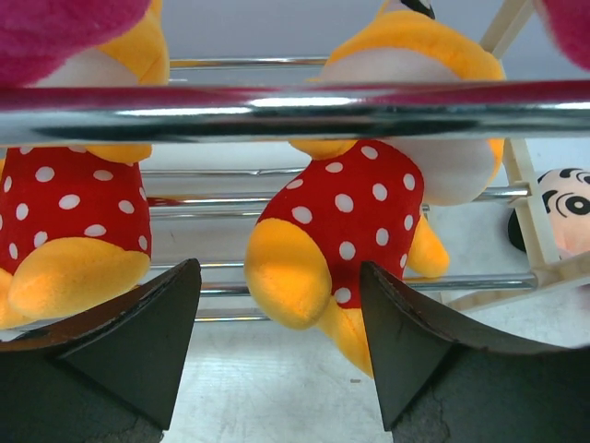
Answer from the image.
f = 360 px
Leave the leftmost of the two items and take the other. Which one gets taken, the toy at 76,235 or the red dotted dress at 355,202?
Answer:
The red dotted dress.
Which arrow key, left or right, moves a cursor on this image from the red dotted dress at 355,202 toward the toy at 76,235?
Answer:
Left.
